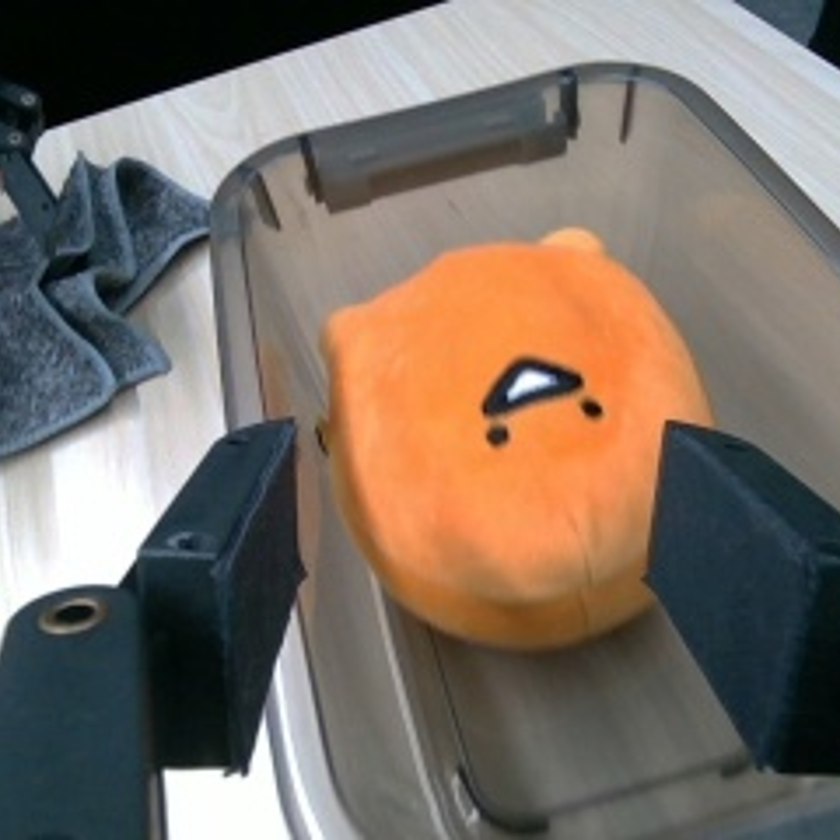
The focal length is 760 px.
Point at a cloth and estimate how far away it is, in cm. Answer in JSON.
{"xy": [8, 348], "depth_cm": 36.9}
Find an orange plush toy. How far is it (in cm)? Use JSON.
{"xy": [512, 369], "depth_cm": 20.9}
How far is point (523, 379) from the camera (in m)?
0.207
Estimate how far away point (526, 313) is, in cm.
22.3
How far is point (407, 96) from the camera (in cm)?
50.3
